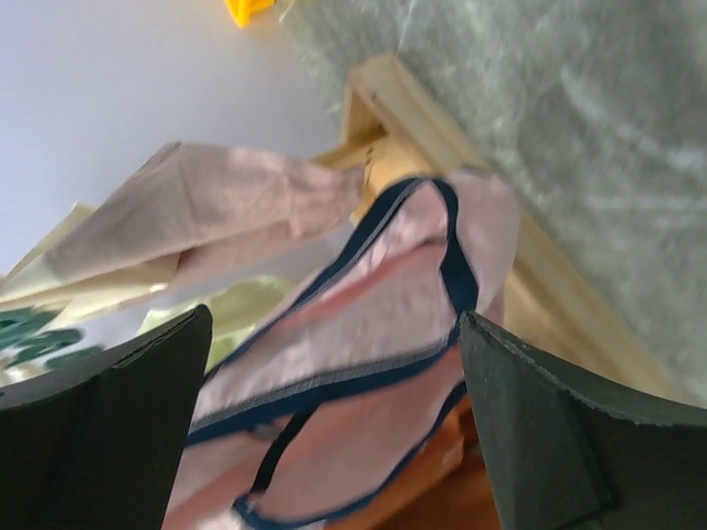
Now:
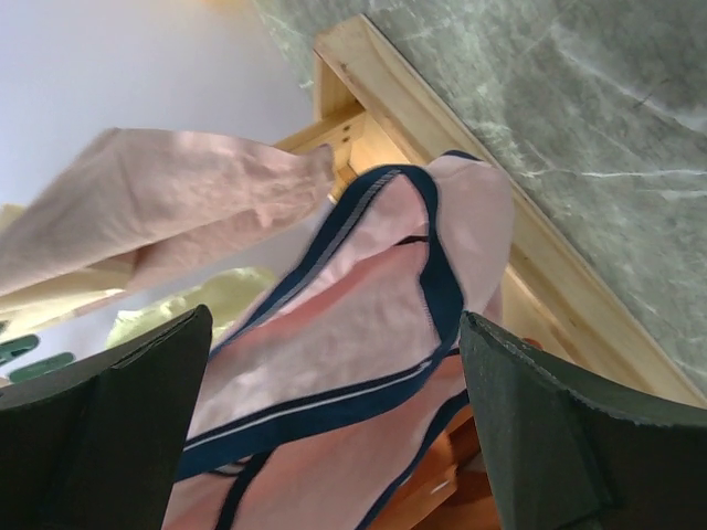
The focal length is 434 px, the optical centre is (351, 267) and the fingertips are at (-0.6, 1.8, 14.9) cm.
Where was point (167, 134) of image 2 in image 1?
[224, 149]
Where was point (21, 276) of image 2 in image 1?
[89, 267]
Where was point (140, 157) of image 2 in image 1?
[199, 168]
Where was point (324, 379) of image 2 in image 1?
[358, 352]
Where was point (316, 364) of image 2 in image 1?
[351, 341]
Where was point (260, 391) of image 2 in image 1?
[304, 361]
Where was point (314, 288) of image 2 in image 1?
[350, 278]
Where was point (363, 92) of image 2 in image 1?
[390, 119]
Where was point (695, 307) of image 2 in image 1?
[683, 324]
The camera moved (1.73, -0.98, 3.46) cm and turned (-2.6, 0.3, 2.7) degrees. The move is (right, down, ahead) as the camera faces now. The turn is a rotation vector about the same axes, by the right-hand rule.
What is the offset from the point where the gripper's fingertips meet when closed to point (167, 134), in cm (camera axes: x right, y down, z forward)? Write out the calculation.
Match in image 1: (224, 149)
Lens distortion: small
Without the rotation = (224, 149) rotated by (2.6, -0.3, -2.7) degrees = (214, 134)
Shift in x = 214 - 167 = 47 px
Pixels from centre = 214 - 351 = -137 px
Depth = (focal length * move right - pixels from centre * move ahead) / shift = (434 * 1.73 - (-137) * 3.46) / 47 = (750.82 - (-474.02)) / 47 = 1224.84 / 47 = 26.1 cm
Right of the camera: about -11.2 cm
Down from the camera: about -8.1 cm
From the fingertips = (right, down, depth) - fingertips = (-11.2, -8.1, 26.1) - (-0.6, 1.8, 14.9) = (-10.6, -9.9, 11.2) cm
If I closed now, would that point be between the fingertips? no
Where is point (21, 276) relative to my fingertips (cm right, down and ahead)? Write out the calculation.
Match in image 1: (89, 267)
Lens distortion: small
Without the rotation = (89, 267) rotated by (2.6, -0.3, -2.7) degrees = (86, 260)
Shift in x = 86 - 21 = 65 px
Pixels from centre = 86 - 351 = -265 px
Depth = (focal length * move right - pixels from centre * move ahead) / shift = (434 * 1.73 - (-265) * 3.46) / 65 = (750.82 - (-916.9)) / 65 = 1667.72 / 65 = 25.7 cm
Right of the camera: about -19.9 cm
Down from the camera: about 0.5 cm
From the fingertips = (right, down, depth) - fingertips = (-19.9, 0.5, 25.7) - (-0.6, 1.8, 14.9) = (-19.3, -1.3, 10.8) cm
If I closed now, would that point be between the fingertips? no
